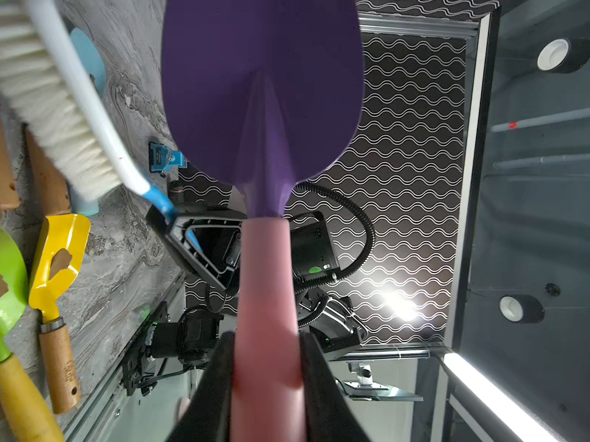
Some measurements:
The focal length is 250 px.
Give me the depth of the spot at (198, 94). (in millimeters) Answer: Around 89 mm.
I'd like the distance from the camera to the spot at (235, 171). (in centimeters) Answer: Its depth is about 9.5 cm.
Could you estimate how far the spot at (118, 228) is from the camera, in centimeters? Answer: Maybe 38.0 cm.
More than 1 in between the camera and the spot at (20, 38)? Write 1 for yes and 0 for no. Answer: 1
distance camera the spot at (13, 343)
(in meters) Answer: About 0.206 m.
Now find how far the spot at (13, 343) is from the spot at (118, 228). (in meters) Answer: Looks like 0.200 m.
